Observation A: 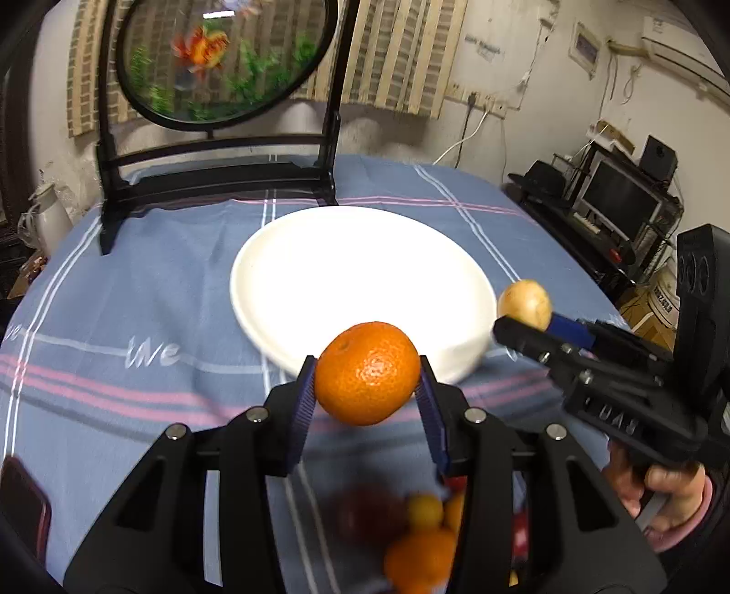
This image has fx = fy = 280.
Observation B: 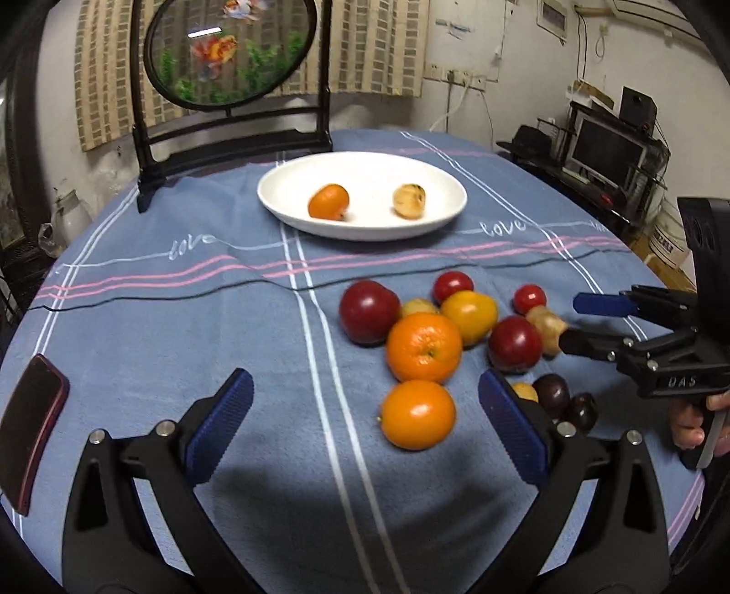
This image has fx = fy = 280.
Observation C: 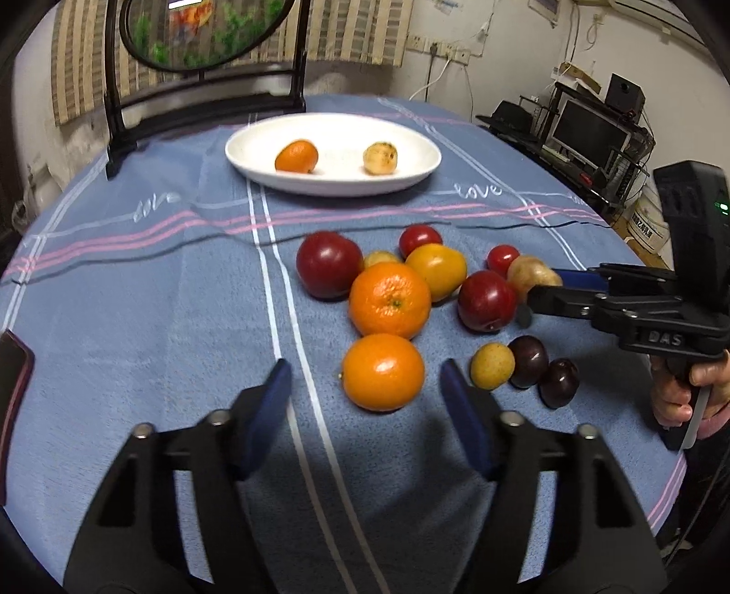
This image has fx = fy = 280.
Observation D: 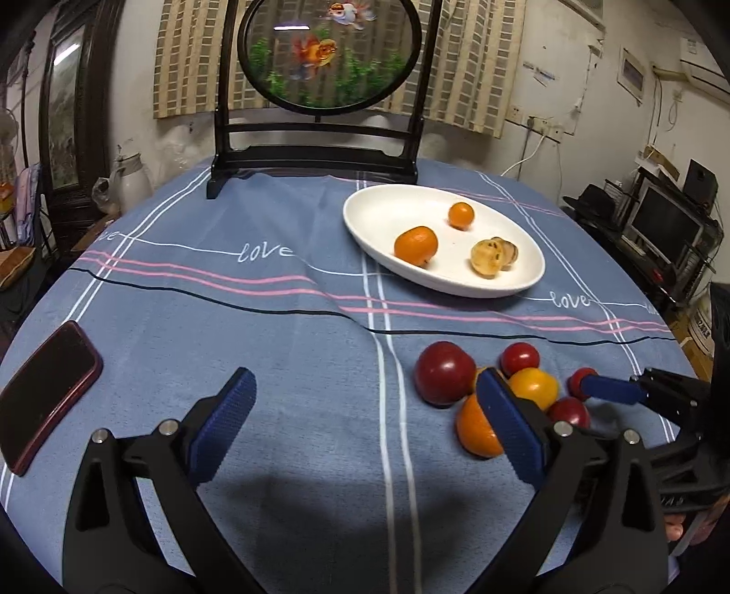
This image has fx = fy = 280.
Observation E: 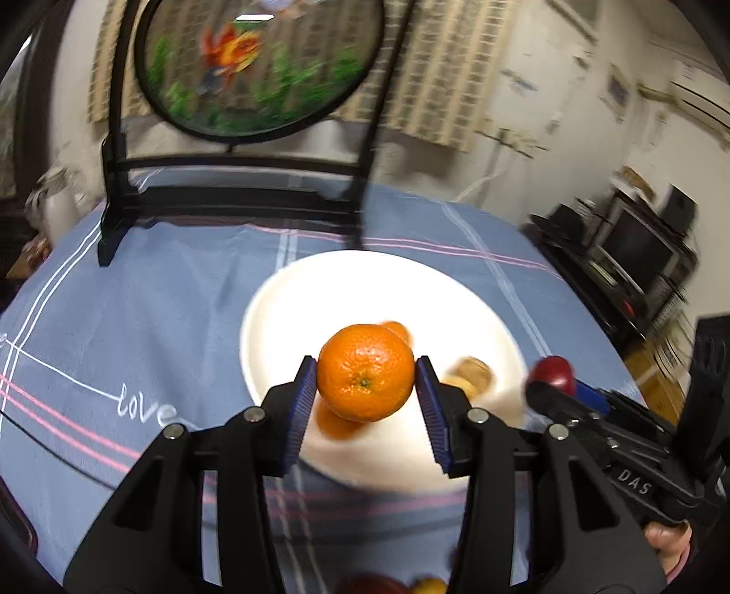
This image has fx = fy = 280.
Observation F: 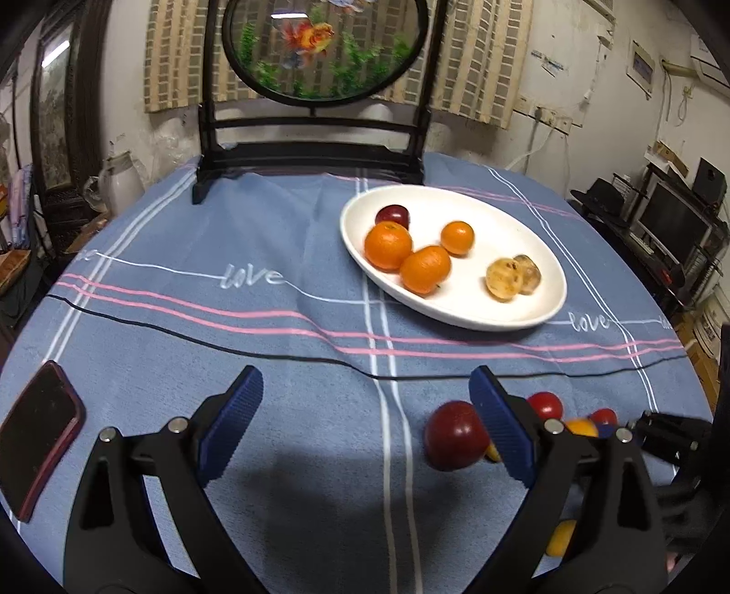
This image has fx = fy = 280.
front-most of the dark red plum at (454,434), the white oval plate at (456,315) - The dark red plum
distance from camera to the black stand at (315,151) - 402 mm
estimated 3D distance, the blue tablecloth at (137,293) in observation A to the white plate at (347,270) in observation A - 234 mm
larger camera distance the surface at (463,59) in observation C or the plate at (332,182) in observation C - The surface at (463,59) in observation C
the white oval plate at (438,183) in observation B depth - 366 mm
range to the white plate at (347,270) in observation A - 301 mm
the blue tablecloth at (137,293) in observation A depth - 223 mm
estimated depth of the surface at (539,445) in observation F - 61 mm
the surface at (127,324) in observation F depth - 176 mm
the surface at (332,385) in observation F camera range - 173 mm
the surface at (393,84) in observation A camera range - 711 mm
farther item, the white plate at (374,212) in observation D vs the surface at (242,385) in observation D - The white plate at (374,212) in observation D
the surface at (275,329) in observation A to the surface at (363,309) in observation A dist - 87 mm
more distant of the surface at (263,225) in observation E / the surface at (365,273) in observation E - The surface at (263,225) in observation E
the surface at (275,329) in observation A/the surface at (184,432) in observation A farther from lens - The surface at (275,329) in observation A
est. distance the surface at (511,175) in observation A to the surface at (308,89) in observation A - 963 mm
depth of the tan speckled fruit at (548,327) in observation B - 168 mm
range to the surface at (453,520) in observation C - 94 mm
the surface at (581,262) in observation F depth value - 337 mm
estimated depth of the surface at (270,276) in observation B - 233 mm
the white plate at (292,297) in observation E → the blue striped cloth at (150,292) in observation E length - 156 mm
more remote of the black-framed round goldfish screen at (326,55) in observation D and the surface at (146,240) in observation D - The black-framed round goldfish screen at (326,55) in observation D
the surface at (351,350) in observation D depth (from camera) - 199 mm
